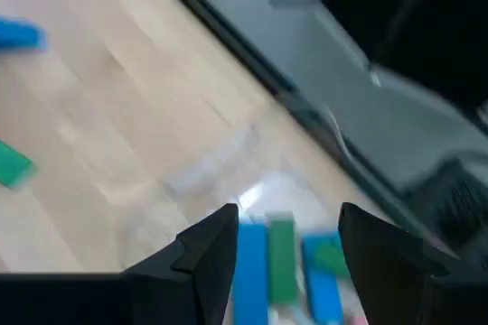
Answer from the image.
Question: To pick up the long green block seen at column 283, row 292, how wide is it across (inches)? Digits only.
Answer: 0.9

